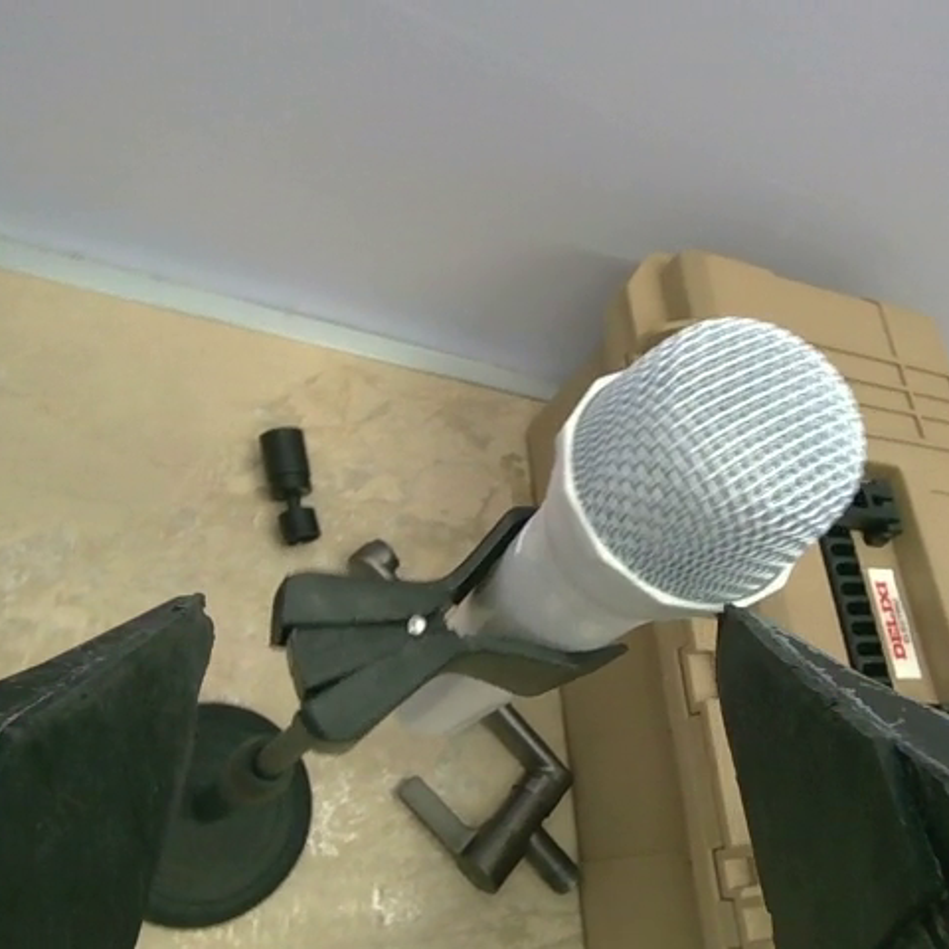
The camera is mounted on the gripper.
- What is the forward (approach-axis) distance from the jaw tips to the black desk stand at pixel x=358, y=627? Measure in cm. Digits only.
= 2.7
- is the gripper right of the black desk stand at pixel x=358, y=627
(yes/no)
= yes
